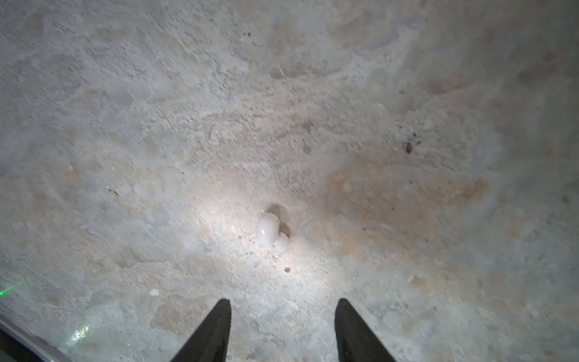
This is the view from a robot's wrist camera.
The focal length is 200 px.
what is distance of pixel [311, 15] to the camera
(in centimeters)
11.5 cm
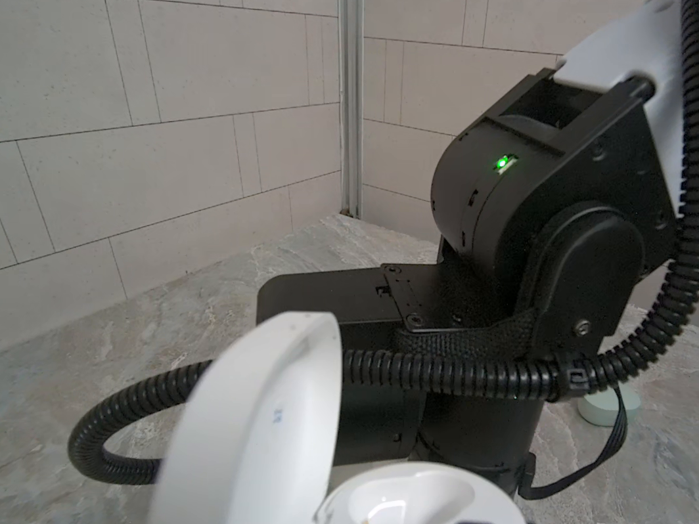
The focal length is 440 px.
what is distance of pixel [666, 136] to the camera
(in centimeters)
12.2 cm
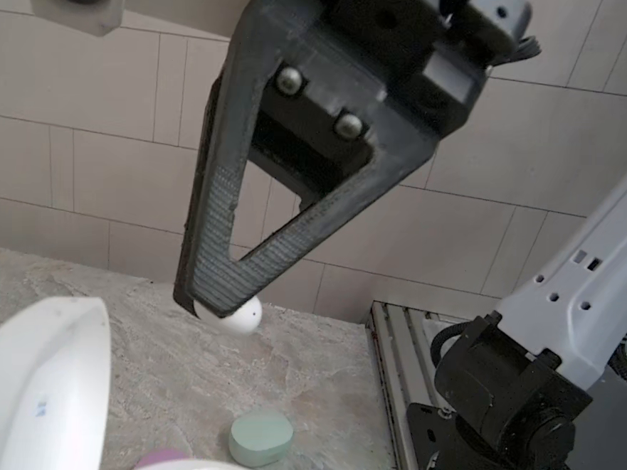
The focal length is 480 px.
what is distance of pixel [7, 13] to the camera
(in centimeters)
58.8 cm
